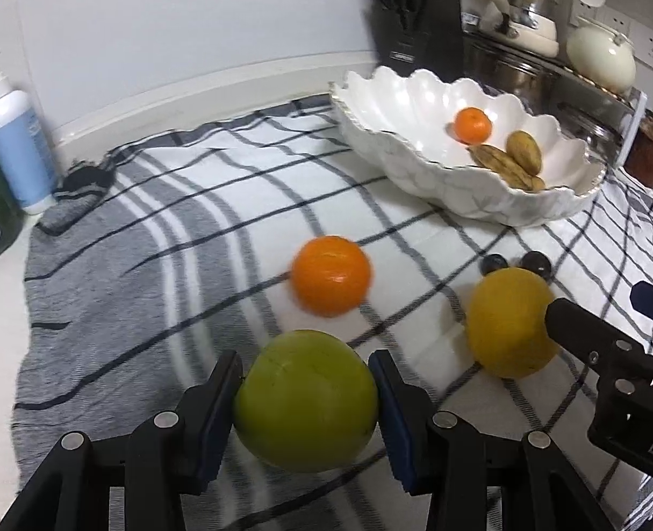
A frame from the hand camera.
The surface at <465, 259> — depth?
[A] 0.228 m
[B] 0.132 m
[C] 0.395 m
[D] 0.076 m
A
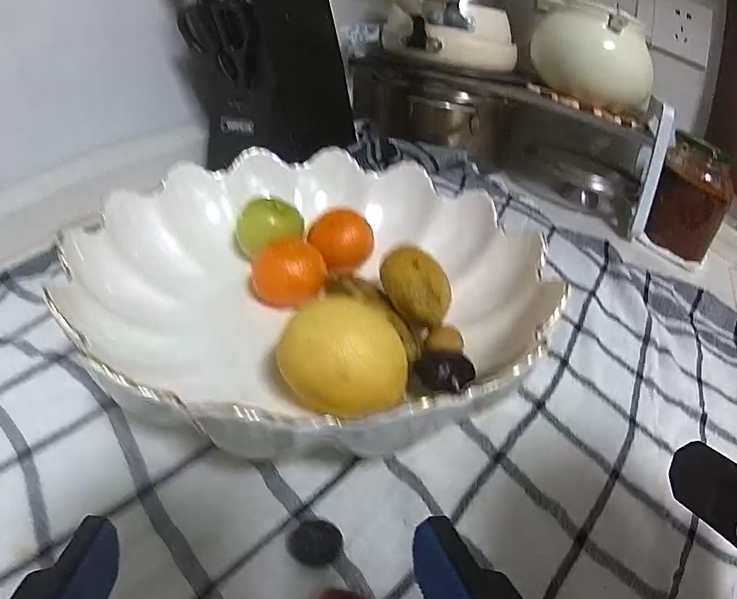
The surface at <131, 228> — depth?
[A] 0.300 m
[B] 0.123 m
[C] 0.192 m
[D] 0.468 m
A
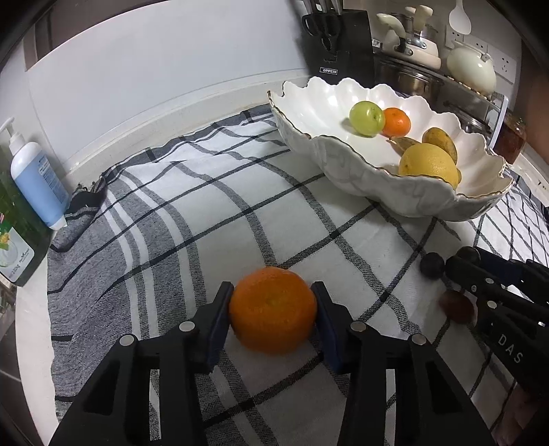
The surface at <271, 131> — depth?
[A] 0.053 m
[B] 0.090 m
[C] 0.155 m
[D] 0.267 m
D
